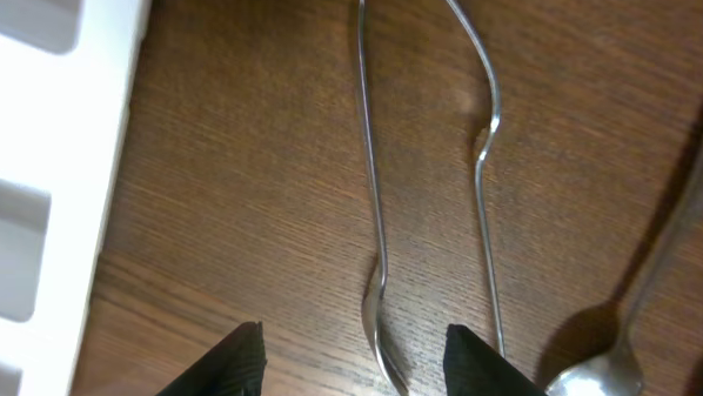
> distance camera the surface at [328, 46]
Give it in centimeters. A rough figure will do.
16 centimeters
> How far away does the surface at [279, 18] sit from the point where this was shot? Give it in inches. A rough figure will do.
6 inches
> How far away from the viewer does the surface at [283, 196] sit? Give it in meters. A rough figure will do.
0.18 meters
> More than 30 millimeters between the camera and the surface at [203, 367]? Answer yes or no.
yes
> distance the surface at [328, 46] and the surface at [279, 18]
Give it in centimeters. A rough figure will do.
2 centimeters
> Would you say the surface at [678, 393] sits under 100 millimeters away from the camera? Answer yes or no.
no
